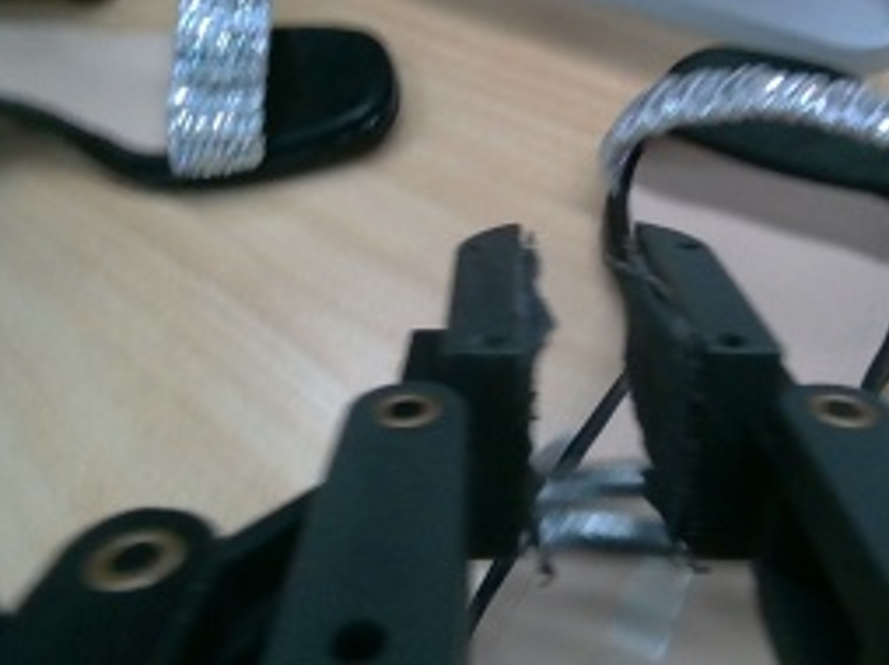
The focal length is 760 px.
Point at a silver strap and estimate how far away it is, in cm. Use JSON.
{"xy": [218, 82], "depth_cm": 24.8}
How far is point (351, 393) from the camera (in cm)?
20.4
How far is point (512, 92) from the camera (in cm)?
28.9
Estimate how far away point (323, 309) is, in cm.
22.5
